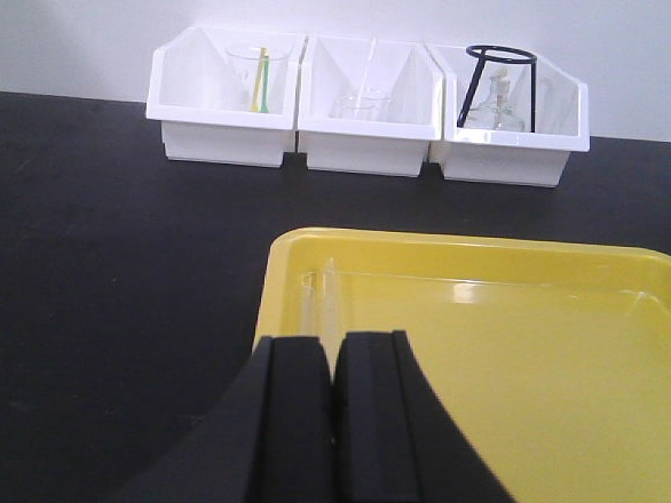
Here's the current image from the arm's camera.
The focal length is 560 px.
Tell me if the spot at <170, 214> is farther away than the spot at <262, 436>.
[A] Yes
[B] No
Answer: [A] Yes
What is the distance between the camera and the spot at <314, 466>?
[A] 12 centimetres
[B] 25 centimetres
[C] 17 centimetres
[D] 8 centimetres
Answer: [D] 8 centimetres
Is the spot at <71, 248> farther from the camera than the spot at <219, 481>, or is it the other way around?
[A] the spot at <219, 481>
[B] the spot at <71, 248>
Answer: [B] the spot at <71, 248>
